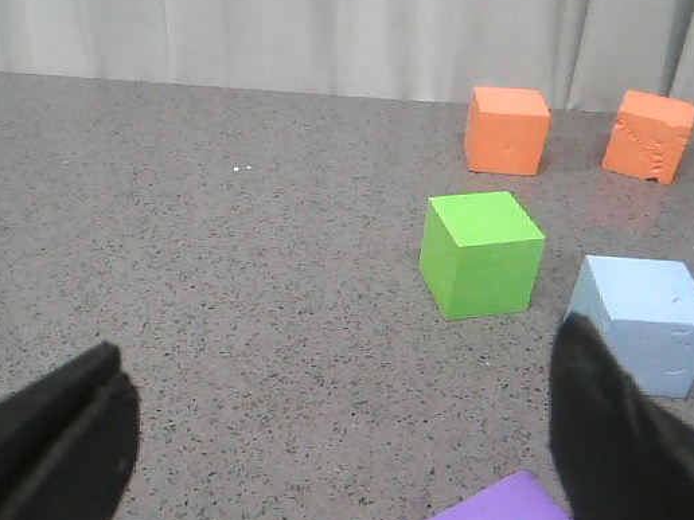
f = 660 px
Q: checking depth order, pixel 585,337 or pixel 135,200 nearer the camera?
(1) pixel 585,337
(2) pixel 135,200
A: (1)
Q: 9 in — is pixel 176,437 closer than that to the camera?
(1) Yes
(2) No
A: (2)
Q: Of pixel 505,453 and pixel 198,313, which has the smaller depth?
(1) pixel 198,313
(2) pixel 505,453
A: (2)
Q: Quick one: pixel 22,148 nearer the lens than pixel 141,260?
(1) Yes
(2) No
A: (2)
